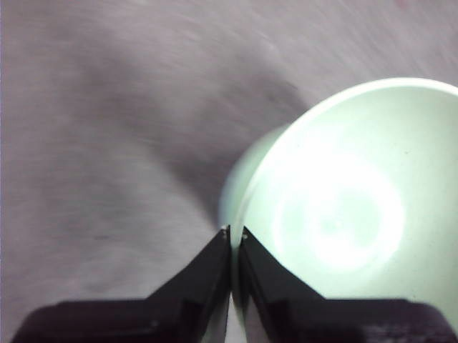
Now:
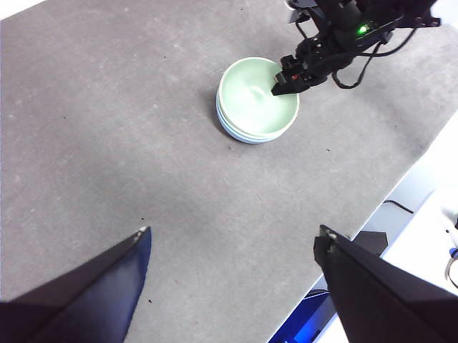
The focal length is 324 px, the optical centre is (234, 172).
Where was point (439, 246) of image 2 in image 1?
out of view
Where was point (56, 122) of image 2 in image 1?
out of view
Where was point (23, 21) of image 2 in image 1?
out of view
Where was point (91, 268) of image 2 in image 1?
on the gripper
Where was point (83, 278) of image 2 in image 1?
on the gripper
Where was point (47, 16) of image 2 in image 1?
out of view
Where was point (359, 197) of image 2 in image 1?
out of view
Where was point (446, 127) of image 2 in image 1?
out of view
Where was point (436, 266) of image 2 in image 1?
out of view
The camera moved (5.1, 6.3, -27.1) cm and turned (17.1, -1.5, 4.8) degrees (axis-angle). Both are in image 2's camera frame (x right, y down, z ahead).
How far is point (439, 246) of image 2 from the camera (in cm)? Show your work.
Same point in image 1: out of view, so can't triangulate
Estimated depth: about 52.9 cm
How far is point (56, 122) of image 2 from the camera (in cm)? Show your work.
Same point in image 1: out of view, so can't triangulate
Estimated depth: about 57.5 cm
